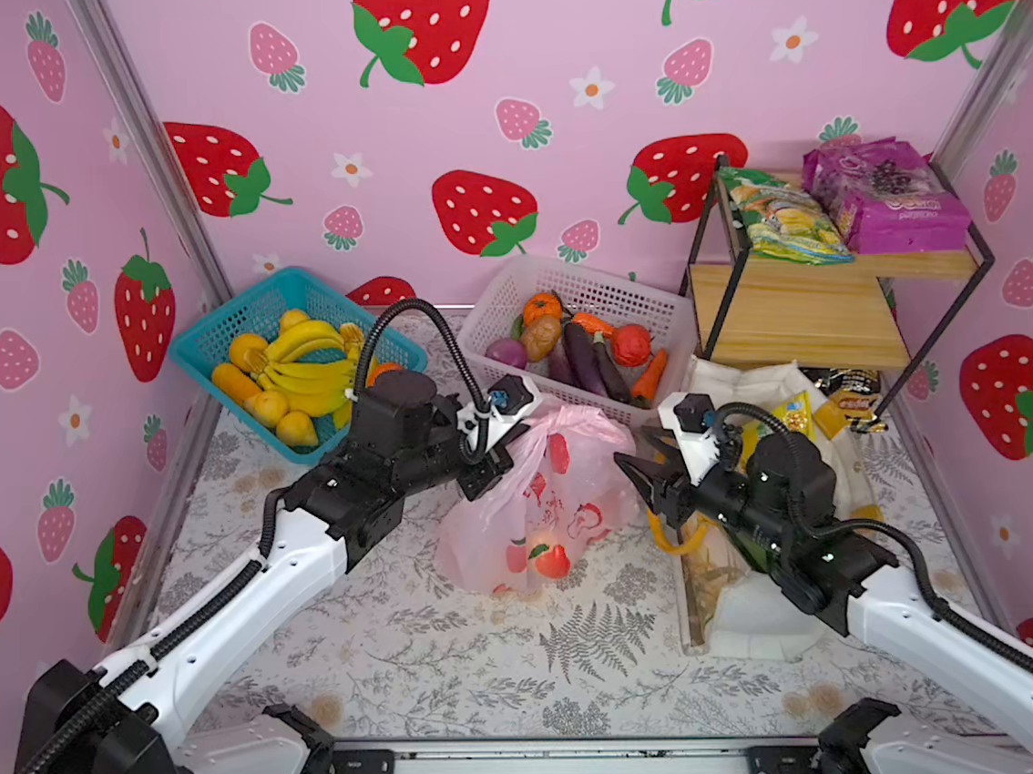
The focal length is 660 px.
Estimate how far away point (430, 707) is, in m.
0.813
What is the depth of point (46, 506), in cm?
78.5
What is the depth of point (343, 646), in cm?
86.0
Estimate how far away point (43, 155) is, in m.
0.778
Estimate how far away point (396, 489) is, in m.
0.596
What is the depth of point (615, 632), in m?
0.871
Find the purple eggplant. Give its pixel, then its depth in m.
(582, 364), 1.113 m
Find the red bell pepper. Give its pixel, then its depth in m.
(632, 344), 1.092 m
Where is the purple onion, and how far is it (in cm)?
(510, 351), 111.6 cm
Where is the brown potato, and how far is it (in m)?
(541, 334), 1.115 m
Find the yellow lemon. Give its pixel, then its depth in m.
(292, 427), 1.031 m
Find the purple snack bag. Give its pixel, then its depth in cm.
(884, 196), 80.1 cm
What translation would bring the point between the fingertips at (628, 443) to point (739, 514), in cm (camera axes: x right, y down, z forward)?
9.5, 6.1, -10.1
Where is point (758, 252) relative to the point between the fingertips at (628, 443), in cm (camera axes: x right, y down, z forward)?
15.5, -22.4, 0.9
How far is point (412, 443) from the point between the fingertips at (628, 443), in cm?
28.3
